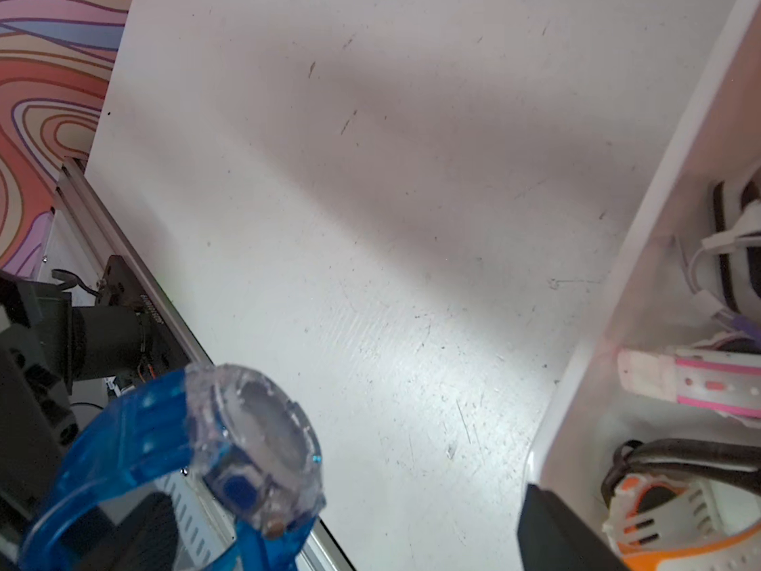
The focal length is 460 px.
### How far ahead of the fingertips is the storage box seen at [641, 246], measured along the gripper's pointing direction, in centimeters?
Approx. 8.6cm

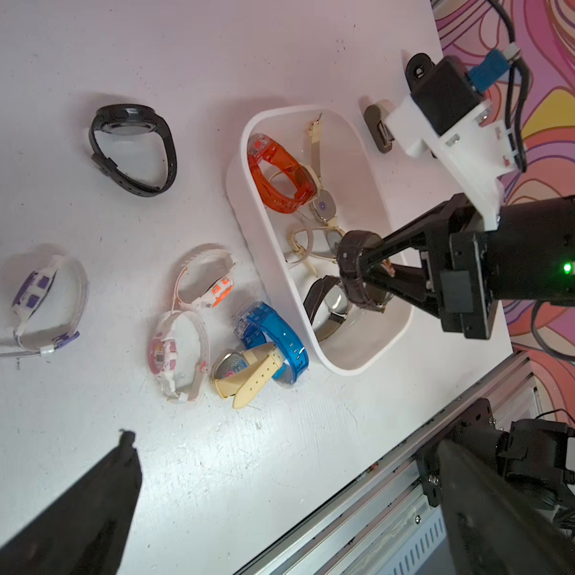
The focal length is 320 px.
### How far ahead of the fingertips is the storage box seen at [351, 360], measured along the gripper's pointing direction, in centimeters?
Approx. 20.4cm

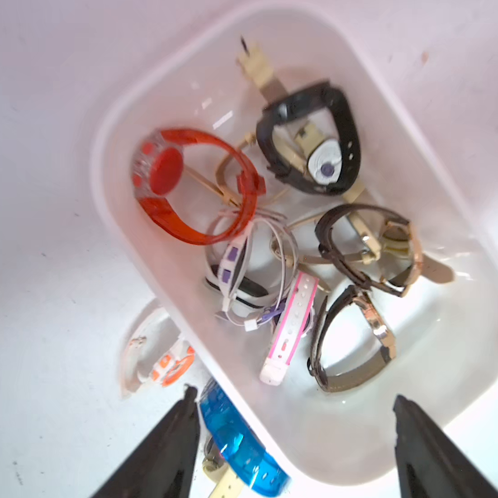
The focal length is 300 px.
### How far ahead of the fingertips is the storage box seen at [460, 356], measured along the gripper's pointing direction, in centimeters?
Approx. 8.7cm

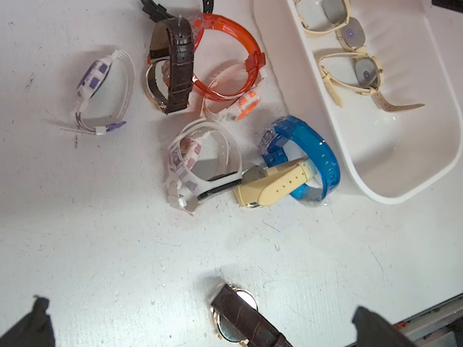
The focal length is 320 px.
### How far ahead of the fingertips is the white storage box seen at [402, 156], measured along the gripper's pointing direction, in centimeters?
Approx. 25.9cm

